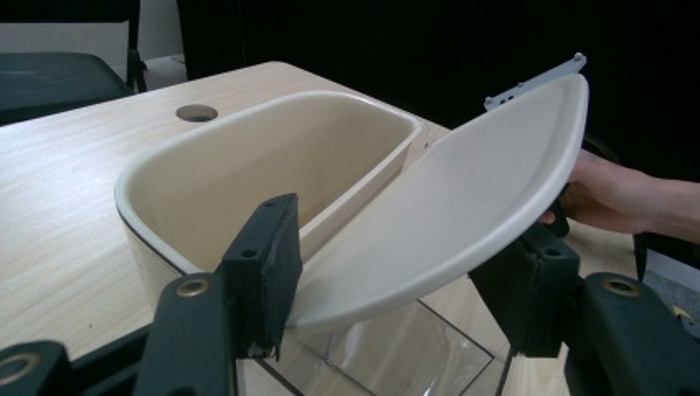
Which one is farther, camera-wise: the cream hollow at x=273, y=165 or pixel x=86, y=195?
pixel x=86, y=195
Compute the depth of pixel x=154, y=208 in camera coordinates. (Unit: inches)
5.7 in
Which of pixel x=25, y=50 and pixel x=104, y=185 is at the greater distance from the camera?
pixel x=25, y=50
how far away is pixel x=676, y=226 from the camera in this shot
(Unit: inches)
12.1 in
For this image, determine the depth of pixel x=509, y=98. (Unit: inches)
11.9 in
